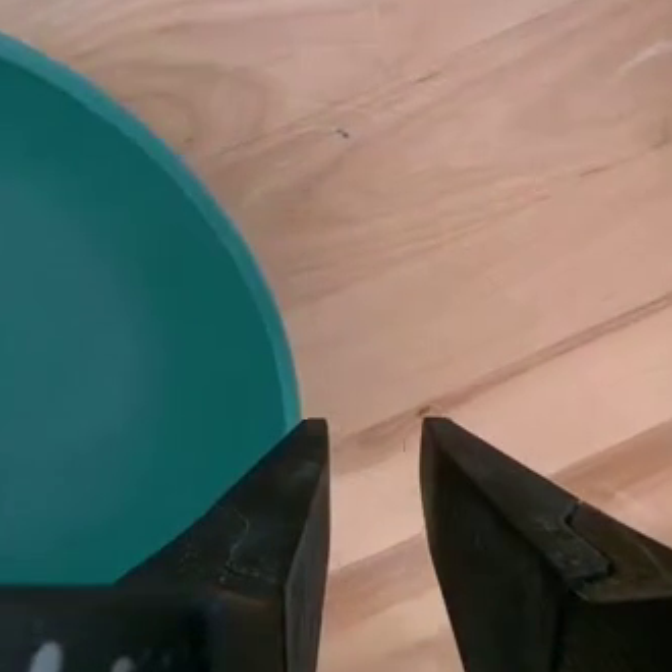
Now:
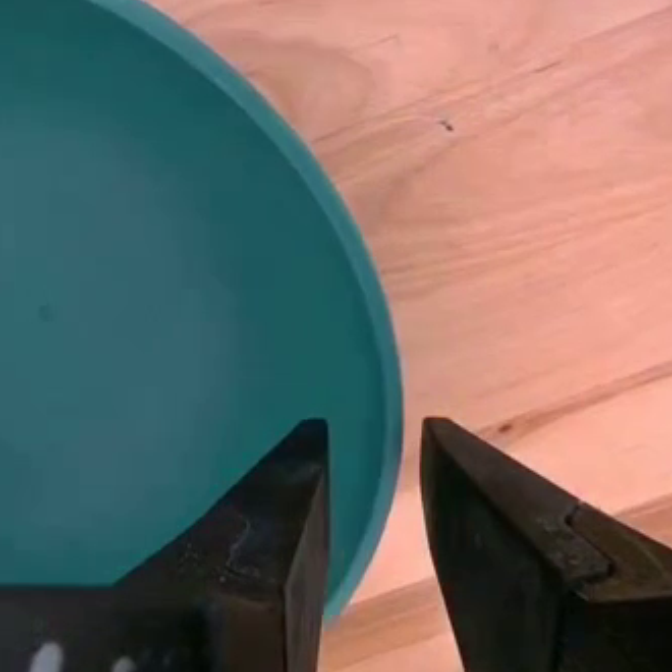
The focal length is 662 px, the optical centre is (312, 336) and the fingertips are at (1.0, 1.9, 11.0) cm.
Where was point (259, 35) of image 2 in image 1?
[160, 61]
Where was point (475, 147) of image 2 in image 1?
[371, 152]
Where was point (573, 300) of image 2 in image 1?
[479, 286]
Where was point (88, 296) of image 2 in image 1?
[20, 312]
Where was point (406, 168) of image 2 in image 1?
[309, 174]
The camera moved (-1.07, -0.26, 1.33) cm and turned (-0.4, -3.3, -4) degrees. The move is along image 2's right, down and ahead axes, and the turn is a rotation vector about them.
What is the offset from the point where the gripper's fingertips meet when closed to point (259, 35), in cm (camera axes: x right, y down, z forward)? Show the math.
In image 1: (160, 61)
Lens distortion: small
Without the rotation = (160, 61) rotated by (0.4, 3.3, 4) degrees = (219, 50)
Parallax in x = 219 − 259 = -40 px
Pixels from centre = 219 − 312 = -93 px
Depth = (focal length × move right − pixels from centre × move ahead) / parallax = (662 × (-1.07) − (-93) × 1.33) / (-40) = (-708.34 − (-123.69)) / (-40) = -584.65 / (-40) = 14.6 cm
Right of the camera = (x − centre x) × depth / focal length = (259 − 312) × 14.6 / 662 = -1.2 cm
Down from the camera = (y − centre y) × depth / focal length = (35 − 336) × 14.6 / 662 = -6.6 cm
Offset = (right, down, depth) − fingertips = (-1.2, -6.6, 14.6) − (1.0, 1.9, 11.0) = (-2.2, -8.5, 3.6) cm
If I closed now, would that point be between the fingertips? no
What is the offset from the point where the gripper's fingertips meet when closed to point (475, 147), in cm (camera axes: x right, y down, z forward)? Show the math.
In image 1: (371, 152)
Lens distortion: small
Without the rotation = (371, 152) rotated by (0.4, 3.3, 4) degrees = (423, 152)
Parallax in x = 423 − 475 = -52 px
Pixels from centre = 423 − 312 = 111 px
Depth = (focal length × move right − pixels from centre × move ahead) / parallax = (662 × (-1.07) − 111 × 1.33) / (-52) = (-708.34 − 147.63) / (-52) = -855.97 / (-52) = 16.5 cm
Right of the camera = (x − centre x) × depth / focal length = (475 − 312) × 16.5 / 662 = 4.1 cm
Down from the camera = (y − centre y) × depth / focal length = (147 − 336) × 16.5 / 662 = -4.7 cm
Offset = (right, down, depth) − fingertips = (4.1, -4.7, 16.5) − (1.0, 1.9, 11.0) = (3.1, -6.6, 5.5) cm
If I closed now, would that point be between the fingertips? no
